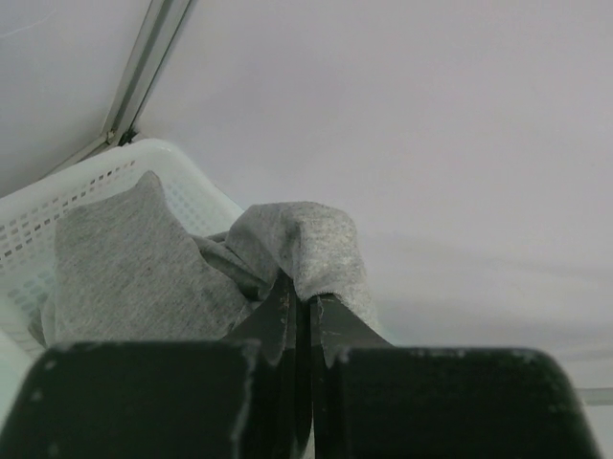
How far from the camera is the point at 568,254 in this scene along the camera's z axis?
46.8 centimetres

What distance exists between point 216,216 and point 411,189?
0.826ft

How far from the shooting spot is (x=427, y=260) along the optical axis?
55.4cm

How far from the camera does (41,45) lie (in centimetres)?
31.3

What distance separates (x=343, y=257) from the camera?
119 mm

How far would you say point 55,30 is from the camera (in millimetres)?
314

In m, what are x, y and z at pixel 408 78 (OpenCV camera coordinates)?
(0.103, -0.160, 0.388)

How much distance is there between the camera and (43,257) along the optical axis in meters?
0.40

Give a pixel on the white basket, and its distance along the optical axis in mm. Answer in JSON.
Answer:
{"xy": [29, 229], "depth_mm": 357}

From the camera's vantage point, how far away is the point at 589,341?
22.09 inches

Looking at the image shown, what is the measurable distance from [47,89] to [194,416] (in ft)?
1.43

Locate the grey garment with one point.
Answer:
[124,258]

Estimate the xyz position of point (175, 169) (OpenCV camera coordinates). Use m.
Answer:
(-0.167, -0.078, 0.465)

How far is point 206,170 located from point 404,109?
0.31 metres

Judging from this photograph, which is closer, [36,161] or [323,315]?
[323,315]

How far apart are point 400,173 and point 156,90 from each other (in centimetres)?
34.1

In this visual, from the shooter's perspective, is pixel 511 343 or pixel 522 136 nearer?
pixel 522 136

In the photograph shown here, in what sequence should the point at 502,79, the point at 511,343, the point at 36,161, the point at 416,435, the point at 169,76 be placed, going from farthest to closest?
the point at 511,343 → the point at 169,76 → the point at 36,161 → the point at 502,79 → the point at 416,435

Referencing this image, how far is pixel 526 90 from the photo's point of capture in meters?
0.36
